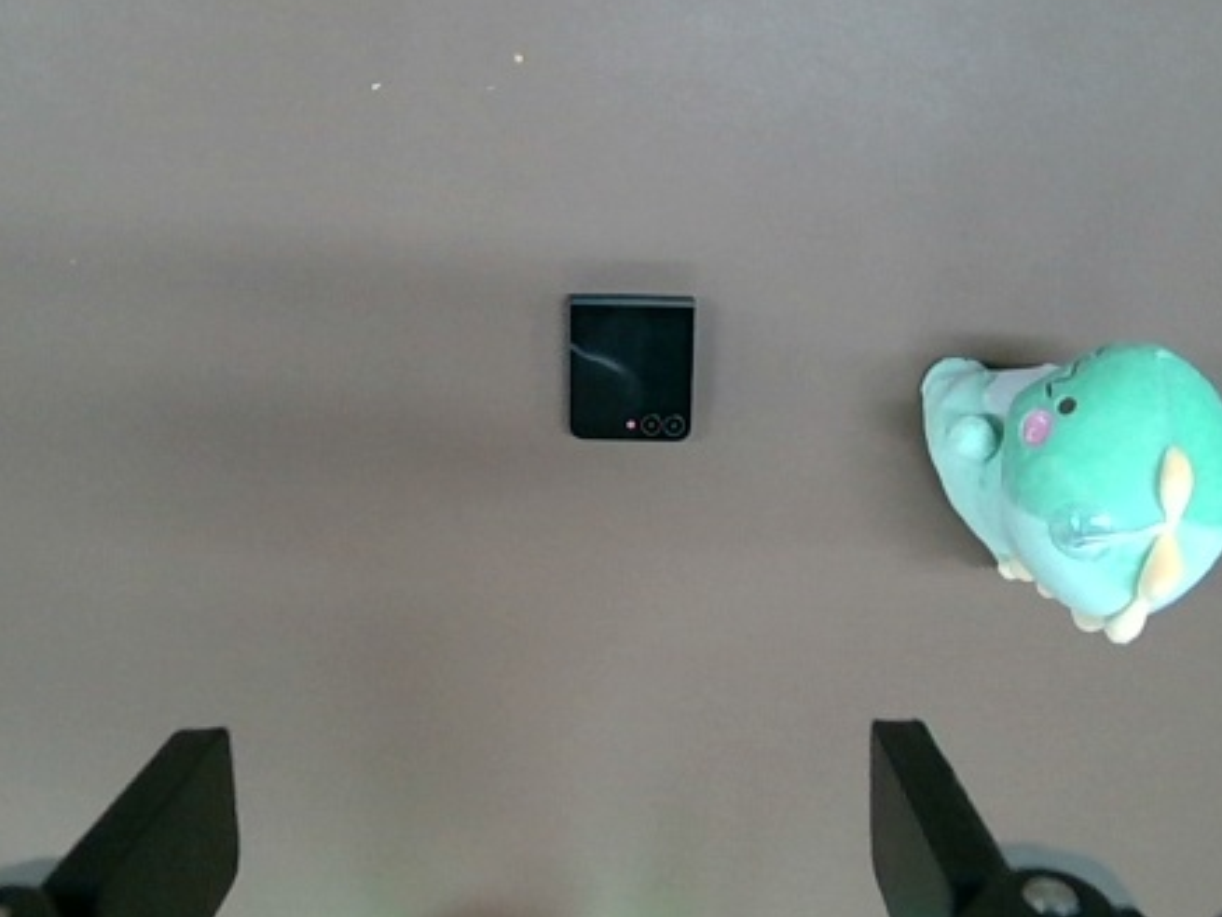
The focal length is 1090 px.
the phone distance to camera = 62.2 centimetres
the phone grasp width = 7.0 centimetres
